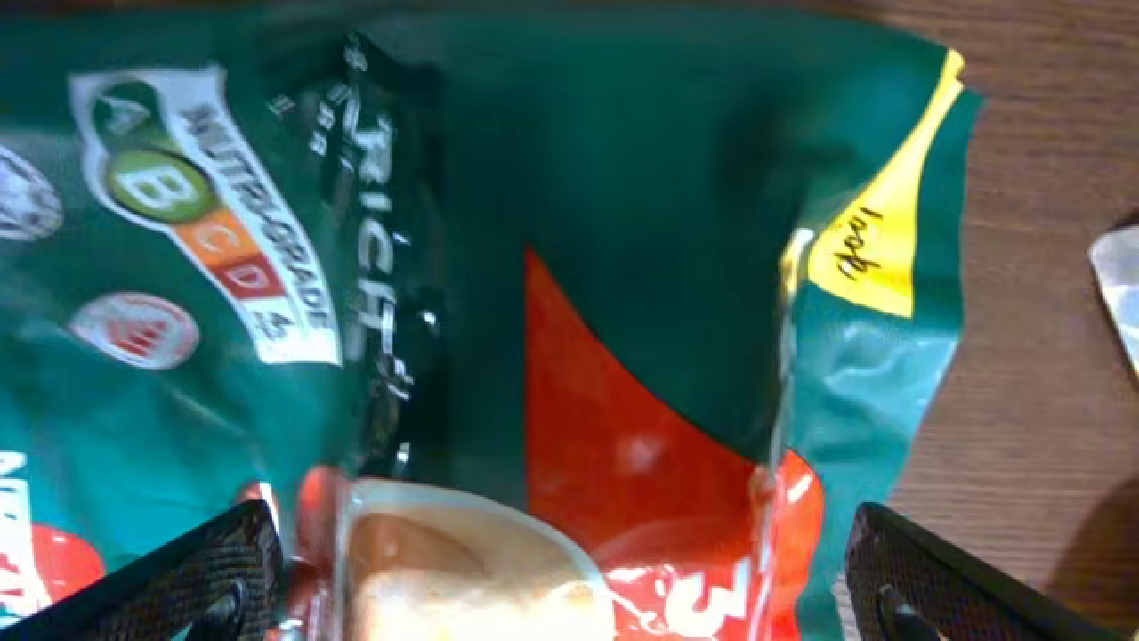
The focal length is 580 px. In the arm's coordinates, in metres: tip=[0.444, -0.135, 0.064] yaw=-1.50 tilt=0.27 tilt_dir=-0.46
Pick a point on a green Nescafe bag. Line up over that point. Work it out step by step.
Green Nescafe bag: at (511, 264)
Spot straight below the gripper: (563, 530)
Offset right in the image ≈ -0.008 m
Offset up in the image ≈ 0.045 m
Image right, in the arm's axes = (cos(yaw), sin(yaw)) = (cos(-1.50), sin(-1.50)) = (0.071, -0.997)
Image up, in the arm's axes = (-sin(yaw), cos(yaw)) = (0.997, 0.071)
Move = offset right * image right + offset up * image up = -0.008 * (0.071, -0.997) + 0.045 * (0.997, 0.071) = (0.044, 0.011) m
Goal = tip + move = (0.444, -0.135) + (0.044, 0.011) = (0.488, -0.124) m
Distance to move = sqrt(0.044^2 + 0.011^2) = 0.045 m
Lined up to begin with (within 0.02 m)? 0.045 >= 0.02, so no
